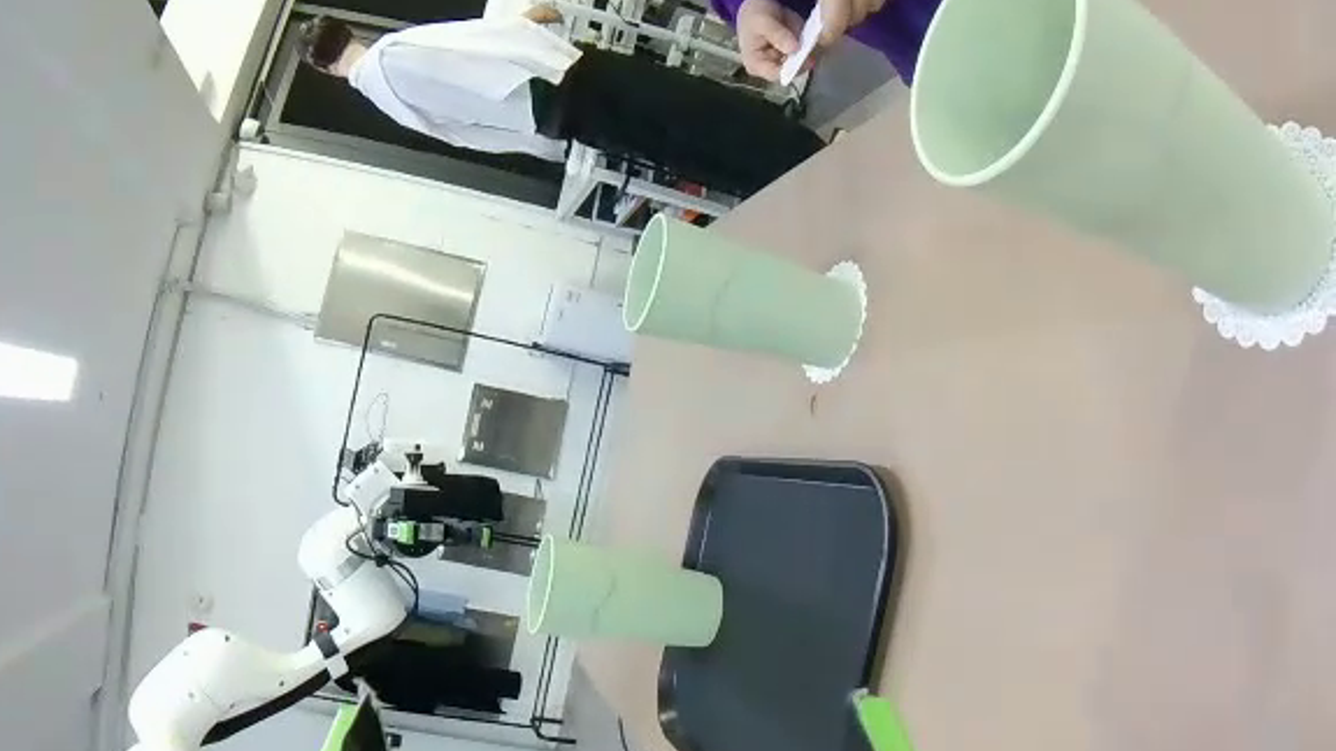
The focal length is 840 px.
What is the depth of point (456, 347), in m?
4.260
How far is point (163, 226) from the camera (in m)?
3.701
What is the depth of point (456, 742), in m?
4.248
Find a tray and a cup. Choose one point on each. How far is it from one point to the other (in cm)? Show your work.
Tray: pixel (795, 535), depth ≈ 61.5 cm
Cup: pixel (589, 589), depth ≈ 68.0 cm
Difference in the image plane ≈ 16.1 cm
Depth difference = 68.0 - 61.5 = 6.5 cm
Straight-line distance = sqrt(difference in the image plane^2 + depth difference^2) = sqrt(16.1^2 + 6.5^2) = 17.4 cm
